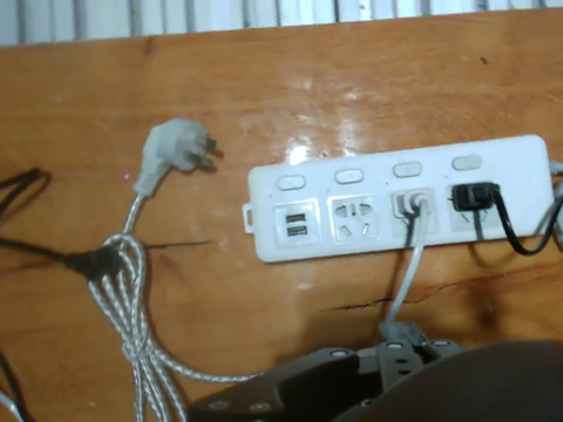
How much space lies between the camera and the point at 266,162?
0.414 meters

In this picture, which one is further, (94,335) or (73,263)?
(94,335)

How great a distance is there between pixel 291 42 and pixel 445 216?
18.0 centimetres

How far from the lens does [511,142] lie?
1.209 feet

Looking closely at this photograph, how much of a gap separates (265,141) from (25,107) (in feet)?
0.627

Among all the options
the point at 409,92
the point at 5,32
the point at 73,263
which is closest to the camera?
the point at 73,263

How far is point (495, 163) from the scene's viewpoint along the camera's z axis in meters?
0.369

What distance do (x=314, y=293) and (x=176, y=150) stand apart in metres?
0.149

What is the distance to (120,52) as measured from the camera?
1.402 ft

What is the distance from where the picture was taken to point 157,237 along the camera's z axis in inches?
16.43

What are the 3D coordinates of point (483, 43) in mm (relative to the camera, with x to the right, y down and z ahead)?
(157, -130, 407)

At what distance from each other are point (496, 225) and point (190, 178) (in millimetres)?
231

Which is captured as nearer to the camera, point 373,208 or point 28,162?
point 373,208

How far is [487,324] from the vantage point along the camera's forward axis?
394 millimetres

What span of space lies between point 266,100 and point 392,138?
103mm

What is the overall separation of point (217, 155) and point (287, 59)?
9.4 centimetres

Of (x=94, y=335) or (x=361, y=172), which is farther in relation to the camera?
(x=94, y=335)

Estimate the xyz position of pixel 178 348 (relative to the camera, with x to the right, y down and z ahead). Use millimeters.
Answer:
(-78, 106, 411)

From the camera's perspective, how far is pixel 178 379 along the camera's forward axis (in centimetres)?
40.8

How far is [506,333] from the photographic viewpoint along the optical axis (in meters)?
0.393

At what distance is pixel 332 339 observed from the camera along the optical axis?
40.2cm

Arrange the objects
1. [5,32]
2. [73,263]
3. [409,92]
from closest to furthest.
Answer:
[73,263]
[409,92]
[5,32]

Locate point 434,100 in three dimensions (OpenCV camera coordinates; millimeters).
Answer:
(119, -86, 407)
